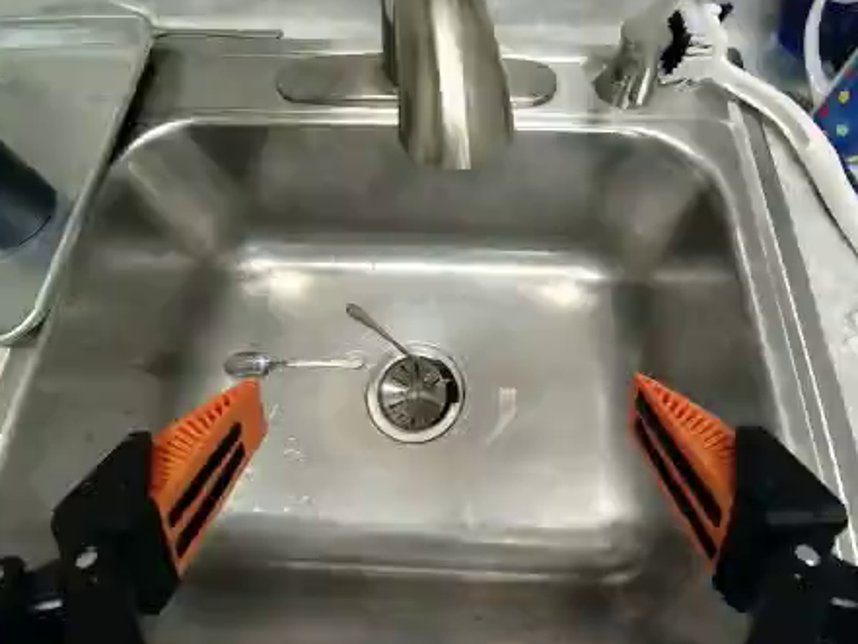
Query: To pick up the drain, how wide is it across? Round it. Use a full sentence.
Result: The true width of the drain is 4 inches.
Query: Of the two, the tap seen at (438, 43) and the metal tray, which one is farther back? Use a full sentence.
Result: For the tap seen at (438, 43) versus the metal tray, the deeper object is the metal tray.
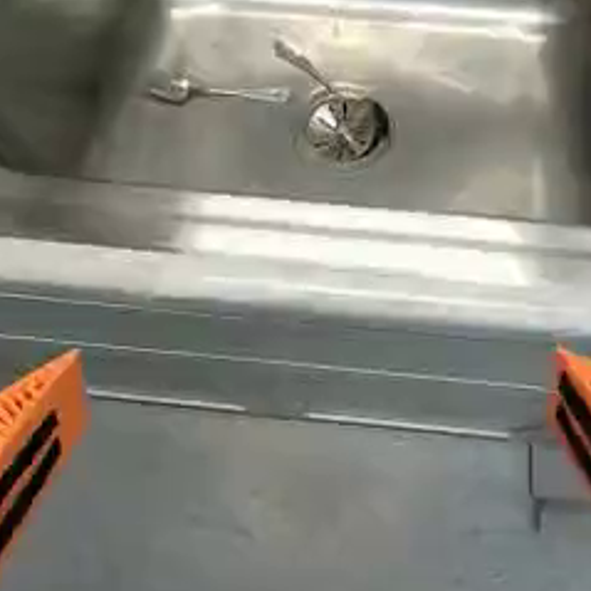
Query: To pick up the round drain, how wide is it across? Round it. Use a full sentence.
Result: The true width of the round drain is 3 inches.
